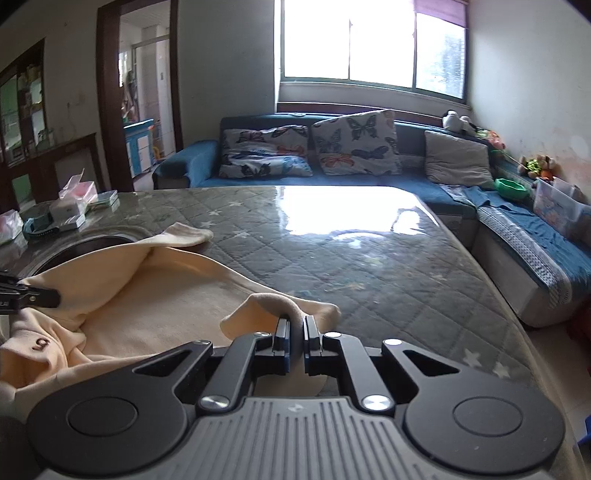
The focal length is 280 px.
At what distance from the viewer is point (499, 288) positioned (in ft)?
3.71

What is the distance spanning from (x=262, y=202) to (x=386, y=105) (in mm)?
2330

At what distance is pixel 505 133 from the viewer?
170.3cm

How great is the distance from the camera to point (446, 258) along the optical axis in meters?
0.33

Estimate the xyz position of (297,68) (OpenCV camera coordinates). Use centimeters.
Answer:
(1.9, -163.2, 224.7)

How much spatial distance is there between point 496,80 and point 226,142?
2.40 meters

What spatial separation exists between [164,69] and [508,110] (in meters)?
4.38

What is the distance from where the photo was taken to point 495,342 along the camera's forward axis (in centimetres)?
20.4

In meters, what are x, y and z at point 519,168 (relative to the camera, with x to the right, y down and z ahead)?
(1.609, -0.548, 1.441)

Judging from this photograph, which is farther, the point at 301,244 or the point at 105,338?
the point at 301,244

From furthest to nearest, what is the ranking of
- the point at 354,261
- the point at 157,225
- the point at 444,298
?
the point at 157,225 > the point at 354,261 > the point at 444,298

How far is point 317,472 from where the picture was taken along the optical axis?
36 mm

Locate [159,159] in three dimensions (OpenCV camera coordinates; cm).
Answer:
(-192.7, -117.3, 346.1)

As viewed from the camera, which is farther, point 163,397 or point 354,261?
point 354,261

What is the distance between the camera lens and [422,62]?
2108 mm

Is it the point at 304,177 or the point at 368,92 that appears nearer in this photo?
the point at 304,177

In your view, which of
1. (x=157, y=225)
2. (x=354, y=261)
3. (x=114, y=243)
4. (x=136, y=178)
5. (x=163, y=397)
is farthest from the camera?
(x=136, y=178)

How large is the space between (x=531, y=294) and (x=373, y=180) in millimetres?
1113

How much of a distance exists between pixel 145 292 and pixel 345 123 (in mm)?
1724

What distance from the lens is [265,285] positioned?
0.29m

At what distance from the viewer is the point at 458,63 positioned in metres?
2.04

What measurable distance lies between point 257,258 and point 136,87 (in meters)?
4.05

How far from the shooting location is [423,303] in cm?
25.9
